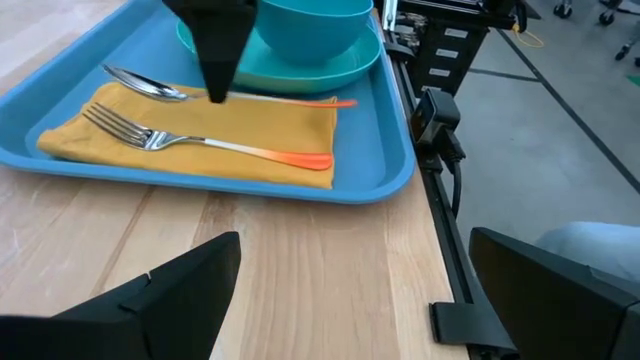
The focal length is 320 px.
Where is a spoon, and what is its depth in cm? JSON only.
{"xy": [170, 94], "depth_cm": 26.7}
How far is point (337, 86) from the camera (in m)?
0.367
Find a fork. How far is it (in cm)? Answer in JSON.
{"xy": [147, 139], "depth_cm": 27.8}
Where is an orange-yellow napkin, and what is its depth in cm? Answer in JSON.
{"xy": [270, 125], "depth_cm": 31.6}
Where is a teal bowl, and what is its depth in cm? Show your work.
Position in the image: (310, 29)
Edges: (259, 32), (361, 32)
Span in pixels = 361 - 259 = 102 px
Real span ≈ 11.8 cm
Depth = focal length × real span / span in pixels = 320 × 11.8 / 102 = 37.0 cm
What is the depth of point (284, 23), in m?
0.347
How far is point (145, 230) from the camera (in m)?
0.235
